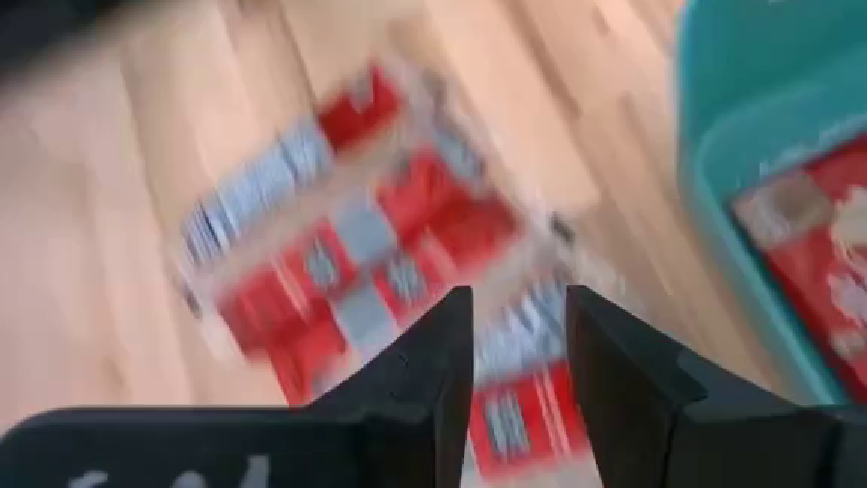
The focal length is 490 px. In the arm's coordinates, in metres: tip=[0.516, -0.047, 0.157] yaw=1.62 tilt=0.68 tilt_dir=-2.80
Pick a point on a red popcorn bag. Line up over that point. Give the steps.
Red popcorn bag: at (851, 222)
Spot straight below the gripper: (564, 337)
Gap right in the image ≈ 0.131 m
Gap up in the image ≈ 0.048 m
Image right, in the arm's axes = (cos(yaw), sin(yaw)) = (cos(1.62), sin(1.62)) = (-0.049, 0.999)
Image up, in the arm's axes = (-sin(yaw), cos(yaw)) = (-0.999, -0.049)
Move = gap right * image right + gap up * image up = 0.131 * (-0.049, 0.999) + 0.048 * (-0.999, -0.049) = (-0.054, 0.129) m
New position = tip + move = (0.516, -0.047) + (-0.054, 0.129) = (0.462, 0.082) m
Length of the move = sqrt((-0.054)^2 + 0.129^2) = 0.140 m
Lined up before the move (within 0.02 m)? 0.140 >= 0.02, so no
